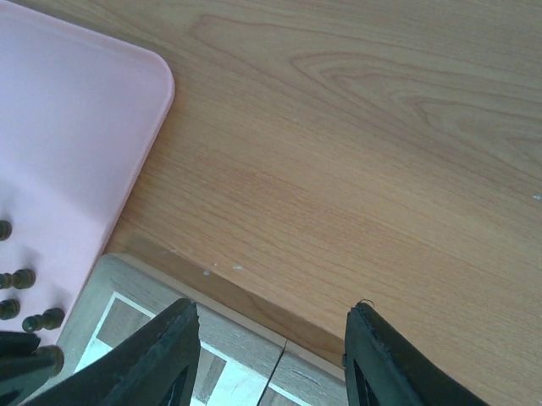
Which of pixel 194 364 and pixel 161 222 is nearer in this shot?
pixel 194 364

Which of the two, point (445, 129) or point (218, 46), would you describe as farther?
point (218, 46)

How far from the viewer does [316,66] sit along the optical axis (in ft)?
0.844

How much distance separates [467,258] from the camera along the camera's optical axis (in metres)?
0.224

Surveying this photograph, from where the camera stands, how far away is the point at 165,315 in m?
0.077

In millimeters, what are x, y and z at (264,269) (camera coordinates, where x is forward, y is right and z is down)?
(242, -5, 49)

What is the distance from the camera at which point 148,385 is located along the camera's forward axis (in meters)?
0.060

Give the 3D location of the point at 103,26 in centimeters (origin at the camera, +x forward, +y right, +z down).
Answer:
(28.8, -14.7, -15.5)

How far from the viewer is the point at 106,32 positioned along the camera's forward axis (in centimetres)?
28.7

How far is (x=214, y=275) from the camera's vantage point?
246 mm

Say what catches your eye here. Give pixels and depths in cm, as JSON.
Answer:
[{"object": "pink tray", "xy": [69, 136], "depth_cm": 27.5}]

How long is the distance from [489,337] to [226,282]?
18.1 centimetres

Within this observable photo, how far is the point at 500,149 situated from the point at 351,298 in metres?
0.148

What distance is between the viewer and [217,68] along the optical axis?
0.268 m

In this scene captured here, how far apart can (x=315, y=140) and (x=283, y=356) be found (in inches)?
5.96

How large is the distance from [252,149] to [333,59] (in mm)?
94

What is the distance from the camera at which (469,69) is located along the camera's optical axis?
241 millimetres

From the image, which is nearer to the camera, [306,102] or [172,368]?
[172,368]
